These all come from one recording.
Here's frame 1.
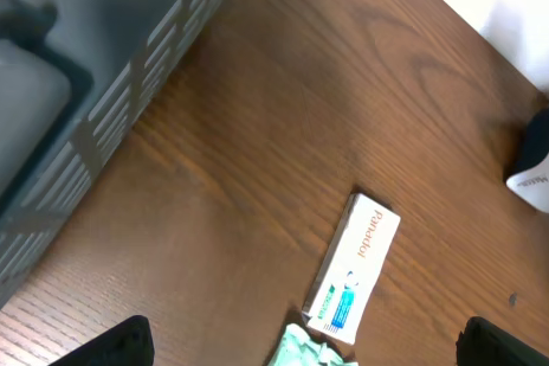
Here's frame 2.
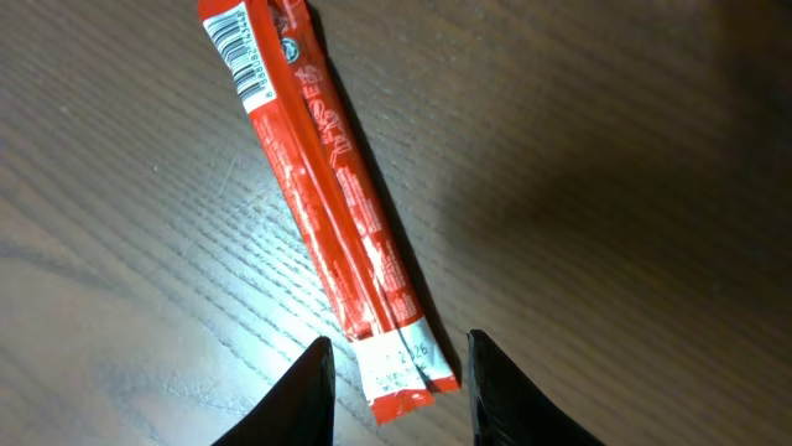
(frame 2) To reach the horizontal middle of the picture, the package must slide right.
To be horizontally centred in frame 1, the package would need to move left.
